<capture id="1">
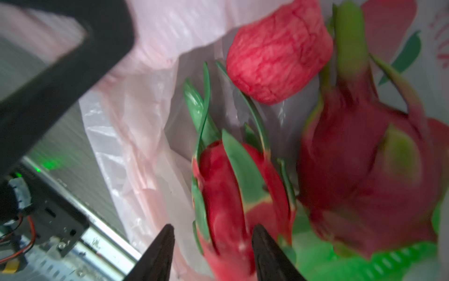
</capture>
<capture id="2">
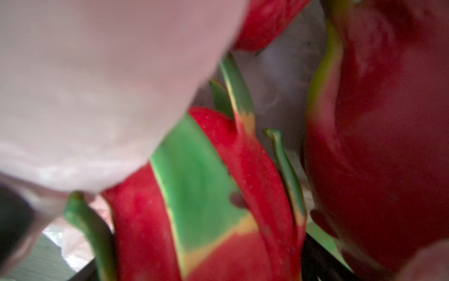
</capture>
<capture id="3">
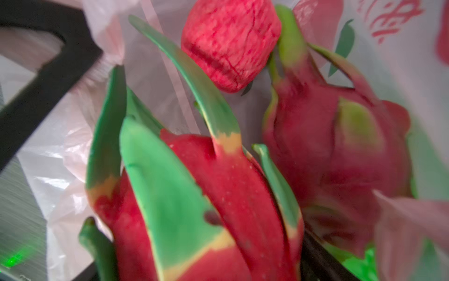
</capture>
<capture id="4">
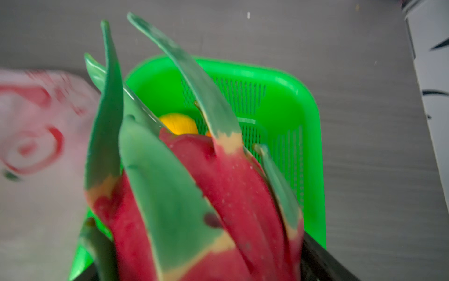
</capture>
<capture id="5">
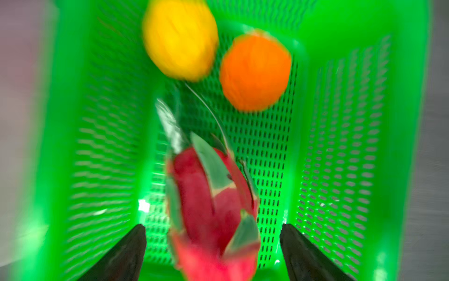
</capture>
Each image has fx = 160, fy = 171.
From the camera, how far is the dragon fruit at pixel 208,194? 122 mm
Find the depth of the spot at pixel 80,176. 124 mm
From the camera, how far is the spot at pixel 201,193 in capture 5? 124 mm
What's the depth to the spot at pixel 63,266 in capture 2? 150 mm
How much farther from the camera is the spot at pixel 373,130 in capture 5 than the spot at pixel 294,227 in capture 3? 68 mm
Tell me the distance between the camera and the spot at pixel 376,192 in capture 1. 99 mm
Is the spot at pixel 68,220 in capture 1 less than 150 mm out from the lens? no
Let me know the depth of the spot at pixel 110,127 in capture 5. 146 mm
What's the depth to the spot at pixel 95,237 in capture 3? 63 mm
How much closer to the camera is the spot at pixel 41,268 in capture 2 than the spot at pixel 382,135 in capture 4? 158 mm
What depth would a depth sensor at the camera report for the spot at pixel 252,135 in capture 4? 304 mm
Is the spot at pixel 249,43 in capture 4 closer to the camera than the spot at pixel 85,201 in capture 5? no
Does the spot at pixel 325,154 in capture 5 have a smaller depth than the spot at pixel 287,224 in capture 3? no
